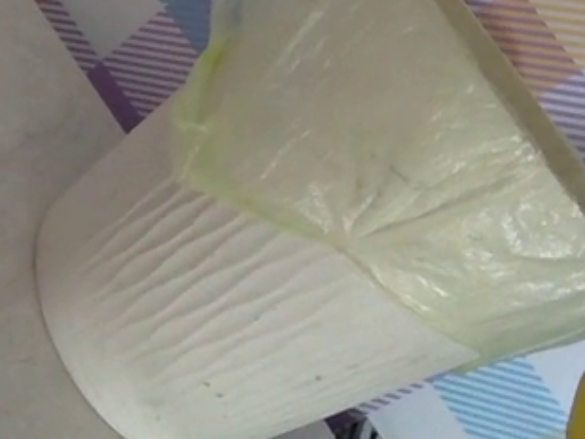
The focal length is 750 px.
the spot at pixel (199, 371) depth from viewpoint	43 centimetres
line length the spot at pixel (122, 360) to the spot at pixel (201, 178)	13 centimetres
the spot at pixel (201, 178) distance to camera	39 centimetres
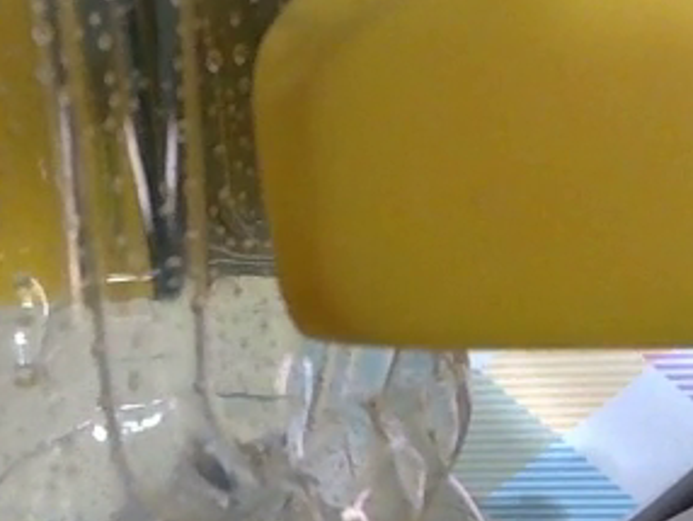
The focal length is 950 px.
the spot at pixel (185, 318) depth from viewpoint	6 centimetres
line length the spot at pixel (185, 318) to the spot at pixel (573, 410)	66 centimetres
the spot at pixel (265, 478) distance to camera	6 centimetres
